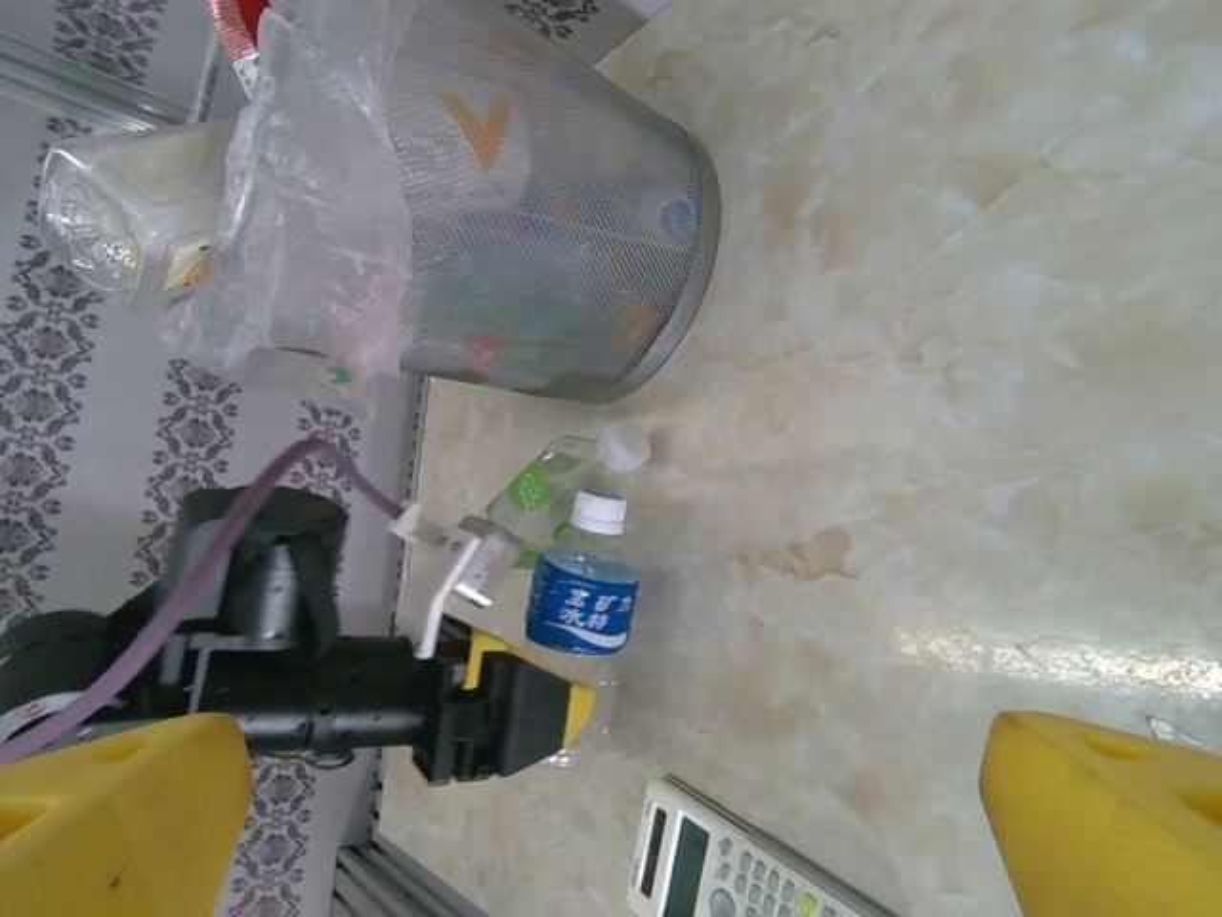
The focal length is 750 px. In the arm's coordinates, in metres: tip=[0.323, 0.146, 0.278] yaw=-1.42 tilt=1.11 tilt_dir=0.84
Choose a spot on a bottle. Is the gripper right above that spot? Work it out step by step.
Bottle: at (583, 591)
Where the gripper would land: right of the image
Gap right in the image ≈ -0.263 m
Gap up in the image ≈ 0.068 m
Image right, in the arm's axes = (cos(yaw), sin(yaw)) = (cos(-1.42), sin(-1.42)) = (0.150, -0.989)
Image up, in the arm's axes = (-sin(yaw), cos(yaw)) = (0.989, 0.150)
Move = gap right * image right + gap up * image up = -0.263 * (0.150, -0.989) + 0.068 * (0.989, 0.150) = (0.028, 0.270) m
Goal = tip + move = (0.323, 0.146) + (0.028, 0.270) = (0.351, 0.416) m
Distance to move = sqrt(0.028^2 + 0.270^2) = 0.271 m
Lined up (within 0.02 m)? 0.271 >= 0.02, so no
